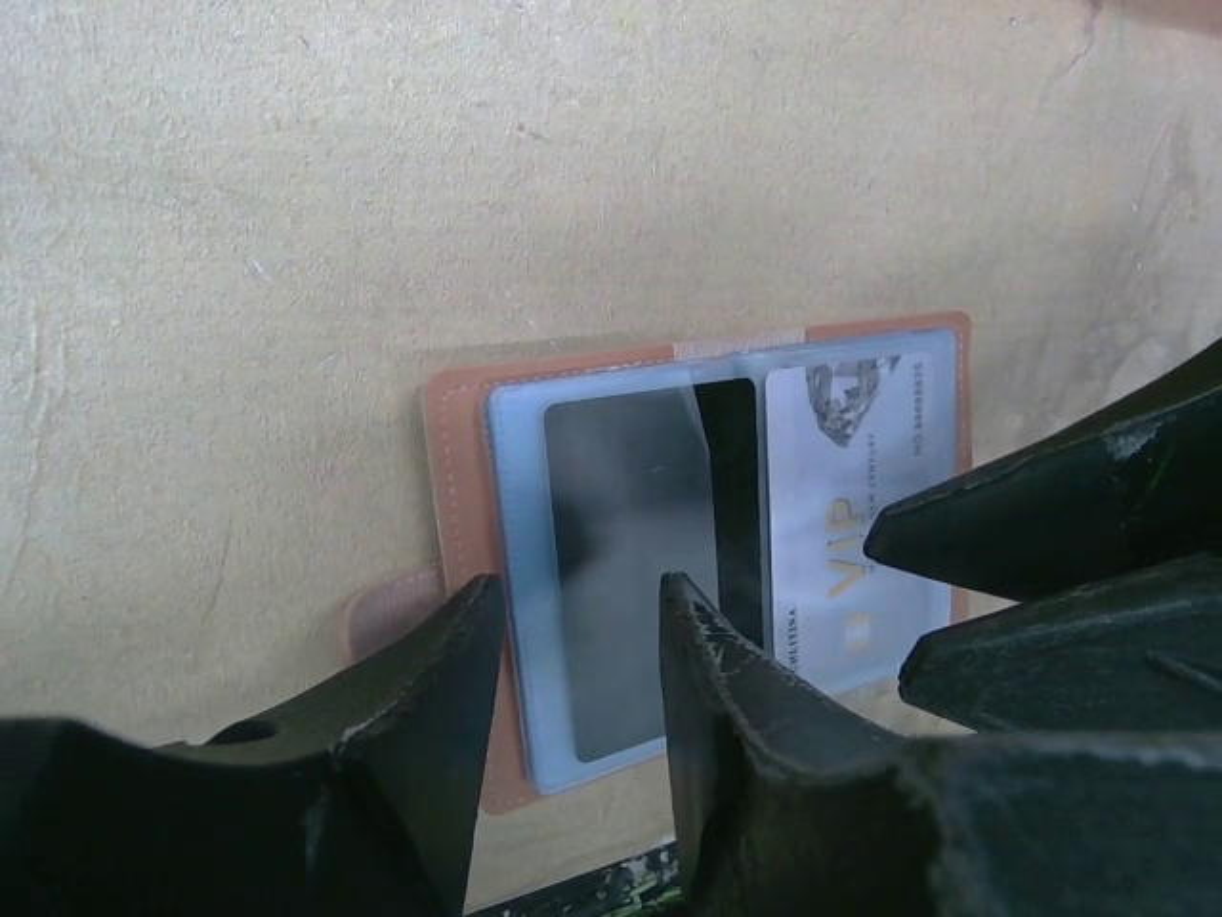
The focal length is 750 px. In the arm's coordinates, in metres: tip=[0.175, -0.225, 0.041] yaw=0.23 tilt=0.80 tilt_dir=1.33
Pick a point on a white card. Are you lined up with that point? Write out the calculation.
White card: pixel (860, 428)
Going straight down, the gripper lands at: (552, 570)
Offset right in the image ≈ 0.084 m
Offset up in the image ≈ 0.028 m
Image right, in the arm's axes = (cos(yaw), sin(yaw)) = (cos(0.23), sin(0.23)) = (0.974, 0.228)
Image up, in the arm's axes = (-sin(yaw), cos(yaw)) = (-0.228, 0.974)
Move = offset right × image right + offset up × image up = 0.084 × (0.974, 0.228) + 0.028 × (-0.228, 0.974) = (0.075, 0.046) m
New position = tip + move = (0.175, -0.225) + (0.075, 0.046) = (0.250, -0.179) m
Distance to move = √(0.075² + 0.046²) = 0.088 m
Lined up (within 0.02 m)? 0.088 ≥ 0.02, so no
